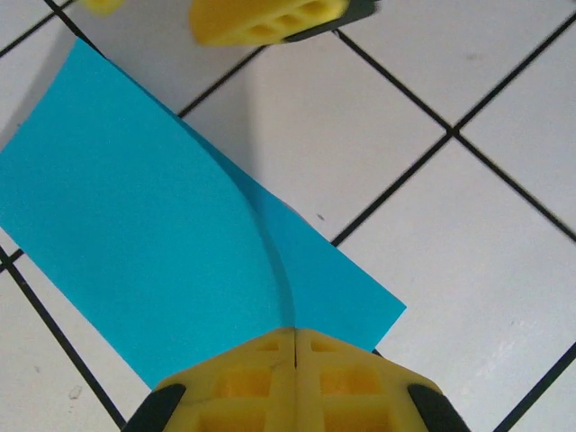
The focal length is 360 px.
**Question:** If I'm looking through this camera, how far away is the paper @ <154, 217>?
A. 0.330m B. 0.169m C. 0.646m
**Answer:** B

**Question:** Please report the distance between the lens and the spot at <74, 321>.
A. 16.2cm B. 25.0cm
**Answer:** A

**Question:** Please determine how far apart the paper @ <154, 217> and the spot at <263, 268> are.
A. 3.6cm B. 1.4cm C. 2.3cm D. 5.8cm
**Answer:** D

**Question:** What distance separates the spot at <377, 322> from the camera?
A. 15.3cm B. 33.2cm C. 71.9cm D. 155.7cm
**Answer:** A

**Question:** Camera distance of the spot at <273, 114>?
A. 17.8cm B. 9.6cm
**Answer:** A

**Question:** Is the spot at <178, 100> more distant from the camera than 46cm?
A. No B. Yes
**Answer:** A

